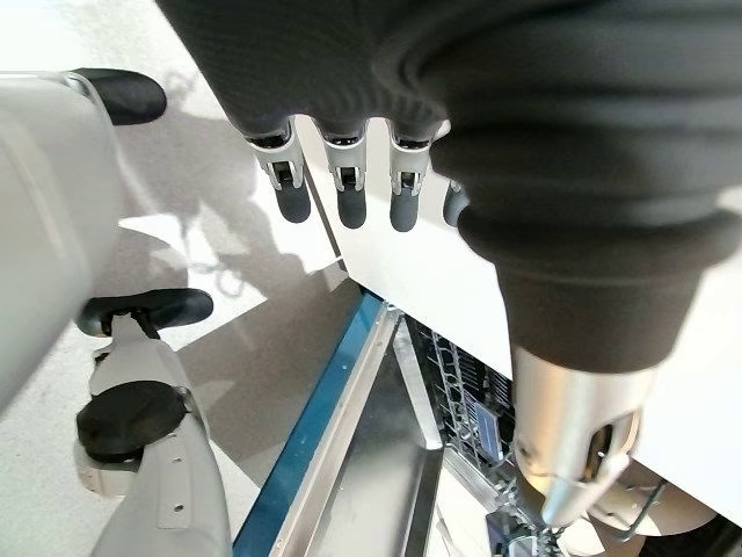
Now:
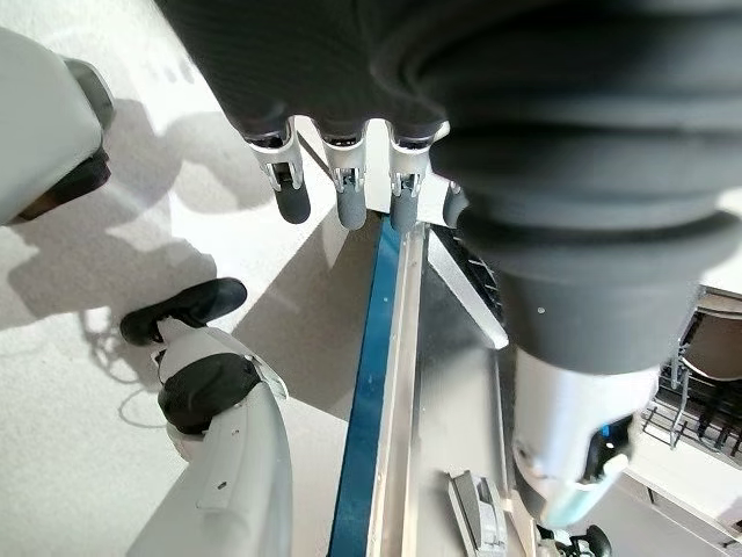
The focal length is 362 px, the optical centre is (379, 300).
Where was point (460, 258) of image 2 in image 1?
[421, 351]
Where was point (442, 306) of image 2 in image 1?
[391, 391]
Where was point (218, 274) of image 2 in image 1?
[191, 284]
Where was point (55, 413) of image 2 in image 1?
out of view
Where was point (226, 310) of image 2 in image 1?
[187, 321]
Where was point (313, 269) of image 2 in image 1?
[283, 316]
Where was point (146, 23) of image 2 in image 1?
hidden
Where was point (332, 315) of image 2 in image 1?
[283, 364]
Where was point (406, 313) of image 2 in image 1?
[358, 387]
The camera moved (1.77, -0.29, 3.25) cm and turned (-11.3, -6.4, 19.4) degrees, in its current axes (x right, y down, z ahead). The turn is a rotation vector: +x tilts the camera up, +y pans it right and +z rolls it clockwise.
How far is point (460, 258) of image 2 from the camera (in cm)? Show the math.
Match in image 1: (421, 351)
Lens distortion: small
Corrected for the turn = (421, 351) rotated by (11.3, 6.4, -19.4) degrees = (465, 257)
Shift in x = 465 - 460 = 5 px, too small to triangulate
Estimated depth ≈ 67.5 cm
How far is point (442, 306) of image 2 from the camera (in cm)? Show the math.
Match in image 1: (391, 391)
Lens distortion: small
Corrected for the turn = (391, 391) rotated by (11.3, 6.4, -19.4) degrees = (448, 304)
Shift in x = 448 - 442 = 6 px, too small to triangulate
Estimated depth ≈ 63.6 cm
